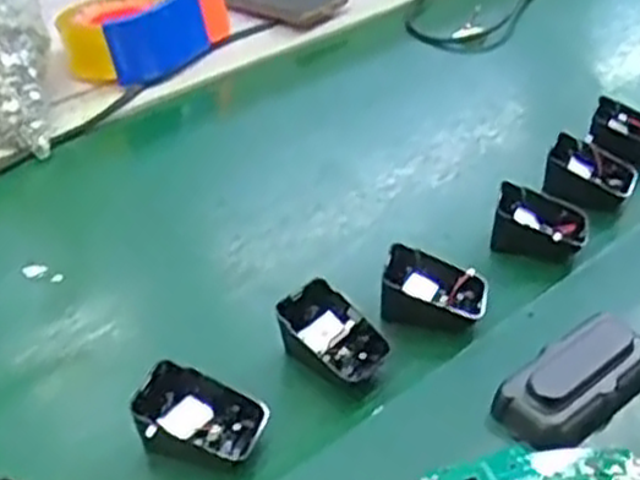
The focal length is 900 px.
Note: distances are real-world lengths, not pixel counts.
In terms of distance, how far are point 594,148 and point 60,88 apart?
515mm

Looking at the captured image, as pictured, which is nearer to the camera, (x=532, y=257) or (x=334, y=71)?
(x=532, y=257)

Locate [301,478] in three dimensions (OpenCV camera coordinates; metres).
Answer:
(-0.010, 0.132, 0.501)

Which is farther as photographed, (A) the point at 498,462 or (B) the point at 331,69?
(B) the point at 331,69

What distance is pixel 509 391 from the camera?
509 millimetres

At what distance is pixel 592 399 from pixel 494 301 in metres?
0.112

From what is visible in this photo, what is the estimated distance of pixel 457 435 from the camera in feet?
1.697

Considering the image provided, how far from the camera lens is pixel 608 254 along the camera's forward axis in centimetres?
63.7

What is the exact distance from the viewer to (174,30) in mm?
863

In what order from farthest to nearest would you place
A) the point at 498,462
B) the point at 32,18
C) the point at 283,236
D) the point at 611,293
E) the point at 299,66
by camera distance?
the point at 299,66 > the point at 32,18 > the point at 283,236 > the point at 611,293 > the point at 498,462

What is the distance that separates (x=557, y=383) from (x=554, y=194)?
221 mm

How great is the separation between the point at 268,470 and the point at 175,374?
0.076 meters

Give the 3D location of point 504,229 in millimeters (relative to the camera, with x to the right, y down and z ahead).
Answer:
(131, -7, 629)

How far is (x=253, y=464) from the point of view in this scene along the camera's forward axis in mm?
513

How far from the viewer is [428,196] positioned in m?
0.705

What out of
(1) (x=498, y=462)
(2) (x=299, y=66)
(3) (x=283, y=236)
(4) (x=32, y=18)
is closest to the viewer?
(1) (x=498, y=462)

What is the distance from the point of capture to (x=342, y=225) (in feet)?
2.214

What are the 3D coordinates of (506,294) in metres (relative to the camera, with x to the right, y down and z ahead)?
(0.127, 0.037, 0.609)

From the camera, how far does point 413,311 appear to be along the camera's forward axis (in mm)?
585

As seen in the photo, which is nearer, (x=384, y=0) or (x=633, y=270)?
(x=633, y=270)

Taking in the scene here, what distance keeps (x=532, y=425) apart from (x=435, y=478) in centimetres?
6.4

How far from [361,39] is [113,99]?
29.0 cm

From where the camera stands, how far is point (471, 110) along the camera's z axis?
82.0 centimetres
